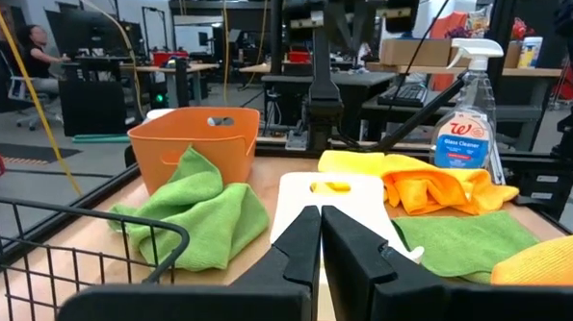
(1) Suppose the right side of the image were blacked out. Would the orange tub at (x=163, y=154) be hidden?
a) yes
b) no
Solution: b) no
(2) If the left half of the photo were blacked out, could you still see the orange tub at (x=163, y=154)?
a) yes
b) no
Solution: b) no
